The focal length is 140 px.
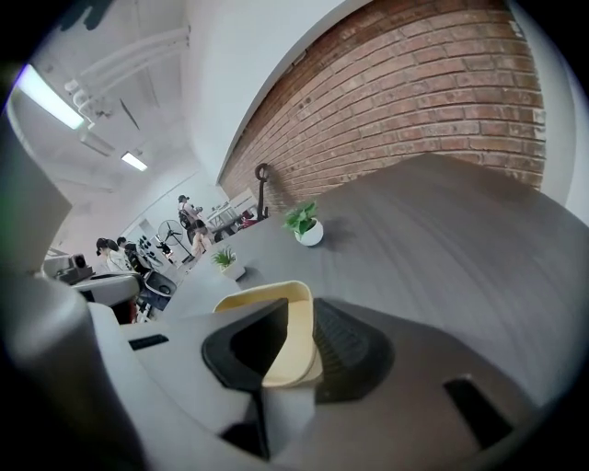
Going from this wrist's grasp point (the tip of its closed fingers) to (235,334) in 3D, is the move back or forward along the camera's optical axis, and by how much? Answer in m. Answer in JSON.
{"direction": "back", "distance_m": 0.055}

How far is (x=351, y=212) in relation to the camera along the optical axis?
0.340 meters

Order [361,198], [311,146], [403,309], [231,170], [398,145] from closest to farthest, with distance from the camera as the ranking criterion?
[403,309] → [361,198] → [398,145] → [311,146] → [231,170]

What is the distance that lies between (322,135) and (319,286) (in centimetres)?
87.2

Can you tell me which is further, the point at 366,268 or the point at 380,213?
the point at 380,213

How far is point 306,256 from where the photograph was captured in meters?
0.286

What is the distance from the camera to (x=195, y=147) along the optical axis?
293.8 cm

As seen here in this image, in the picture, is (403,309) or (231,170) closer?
(403,309)

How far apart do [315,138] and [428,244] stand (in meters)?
0.892

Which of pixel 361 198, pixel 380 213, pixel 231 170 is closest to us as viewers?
pixel 380 213

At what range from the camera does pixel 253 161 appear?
156.8 centimetres

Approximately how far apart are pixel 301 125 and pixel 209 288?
3.344ft

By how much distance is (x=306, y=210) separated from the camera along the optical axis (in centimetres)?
28.7

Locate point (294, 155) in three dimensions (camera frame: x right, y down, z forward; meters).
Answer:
(-0.050, -0.604, 1.045)

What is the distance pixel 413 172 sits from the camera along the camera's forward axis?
13.61 inches

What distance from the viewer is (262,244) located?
1.397 feet

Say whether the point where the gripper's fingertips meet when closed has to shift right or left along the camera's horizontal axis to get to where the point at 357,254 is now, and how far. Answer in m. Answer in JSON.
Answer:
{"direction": "right", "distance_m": 0.105}

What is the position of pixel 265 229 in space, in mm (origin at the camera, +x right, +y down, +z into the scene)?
(-131, 0, 514)

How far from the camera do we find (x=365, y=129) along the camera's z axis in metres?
0.562

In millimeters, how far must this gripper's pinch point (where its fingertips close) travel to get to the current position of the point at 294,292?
72

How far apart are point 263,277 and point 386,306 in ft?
0.793

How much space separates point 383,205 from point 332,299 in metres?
0.244

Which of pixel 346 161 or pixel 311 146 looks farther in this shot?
pixel 311 146

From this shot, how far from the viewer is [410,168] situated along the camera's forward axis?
375mm

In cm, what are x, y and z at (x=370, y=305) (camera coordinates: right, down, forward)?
(8.8, 9.6, 15.0)

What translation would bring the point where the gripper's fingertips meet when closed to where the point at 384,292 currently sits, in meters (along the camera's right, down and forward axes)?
(0.115, 0.029, 0.047)
